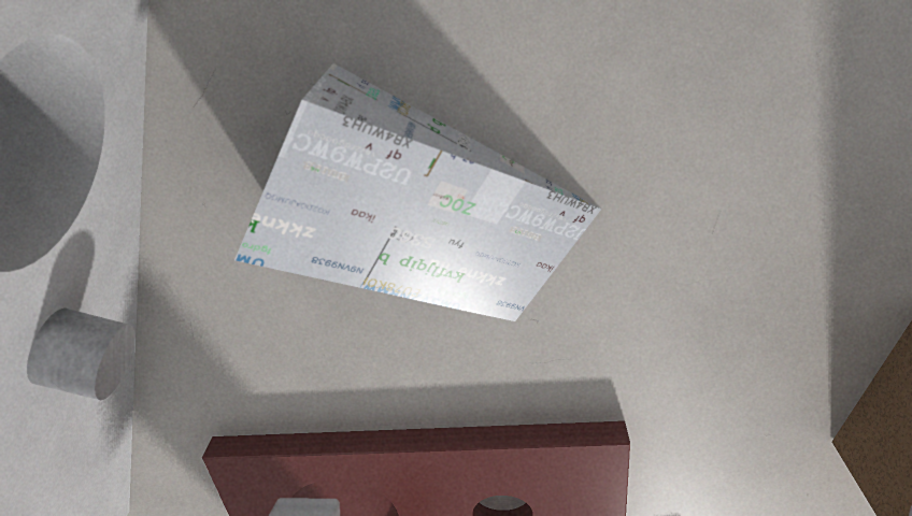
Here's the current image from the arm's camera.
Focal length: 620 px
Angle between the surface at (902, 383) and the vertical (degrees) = 0
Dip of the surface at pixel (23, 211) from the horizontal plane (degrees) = 65
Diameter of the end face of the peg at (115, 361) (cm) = 1.9
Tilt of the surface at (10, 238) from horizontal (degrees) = 85
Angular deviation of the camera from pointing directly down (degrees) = 32
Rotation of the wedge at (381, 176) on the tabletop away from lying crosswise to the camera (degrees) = 29
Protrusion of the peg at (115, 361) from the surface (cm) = 1.5
